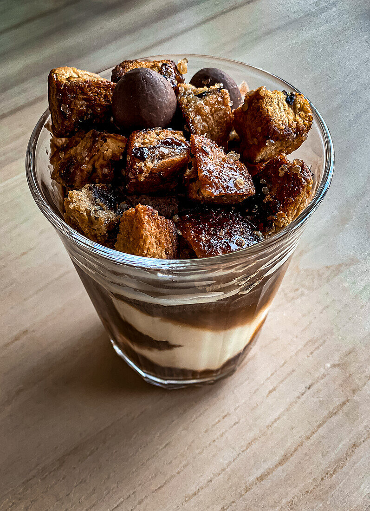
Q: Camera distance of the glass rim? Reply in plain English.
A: 19.0 cm.
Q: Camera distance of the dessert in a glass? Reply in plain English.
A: 21.3 cm.
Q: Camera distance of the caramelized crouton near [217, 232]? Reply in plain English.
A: 20.1 cm.
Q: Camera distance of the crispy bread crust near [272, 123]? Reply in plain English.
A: 21.1 cm.
